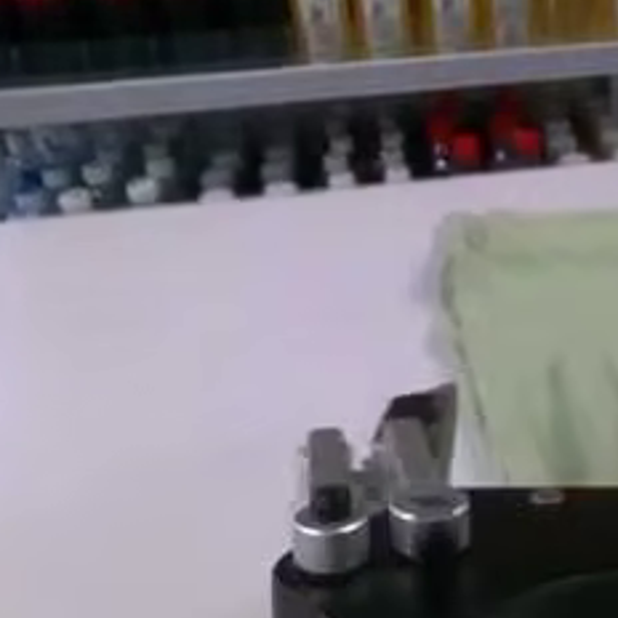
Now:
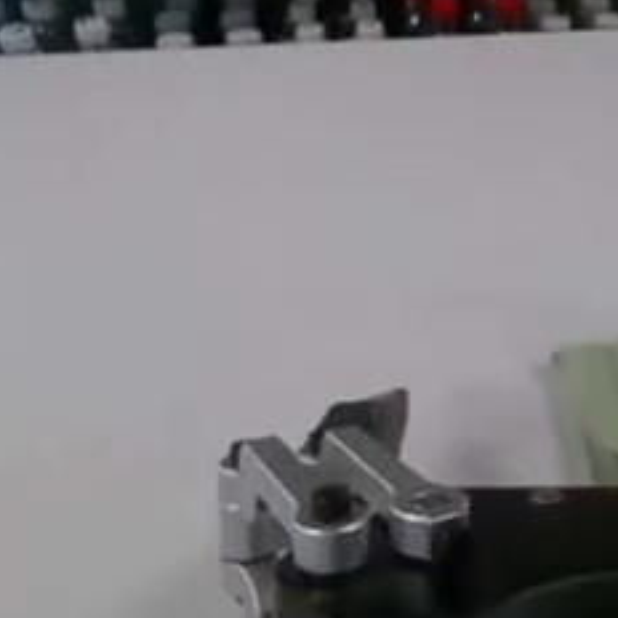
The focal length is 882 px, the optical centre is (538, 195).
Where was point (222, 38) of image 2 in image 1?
[261, 190]
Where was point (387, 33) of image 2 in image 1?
[413, 176]
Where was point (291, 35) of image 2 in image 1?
[324, 184]
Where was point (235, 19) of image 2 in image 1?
[273, 172]
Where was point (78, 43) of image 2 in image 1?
[130, 202]
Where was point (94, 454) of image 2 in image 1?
[39, 571]
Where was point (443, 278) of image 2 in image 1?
[379, 403]
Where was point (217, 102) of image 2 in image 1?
[205, 252]
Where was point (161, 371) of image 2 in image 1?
[110, 496]
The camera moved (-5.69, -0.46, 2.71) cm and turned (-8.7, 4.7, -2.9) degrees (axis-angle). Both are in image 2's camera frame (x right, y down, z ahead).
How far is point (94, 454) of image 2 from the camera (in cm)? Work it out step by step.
In image 1: (39, 571)
Lens distortion: too large to triangulate
Depth ≈ 23.5 cm
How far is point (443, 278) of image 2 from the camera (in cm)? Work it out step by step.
In image 1: (379, 403)
Lens distortion: small
Corrected for the turn = (379, 403) rotated by (8.7, -4.7, 2.9) degrees = (301, 258)
Disparity in x = 301 − 443 = -142 px
Pixels from centre = 301 − 538 = -237 px
Depth = (focal length × move right − pixels from centre × move ahead) ÷ disparity = (882 × (-5.69) − (-237) × 2.71) ÷ (-142) = (-5018.58 − (-642.27)) ÷ (-142) = -4376.31 ÷ (-142) = 30.8 cm
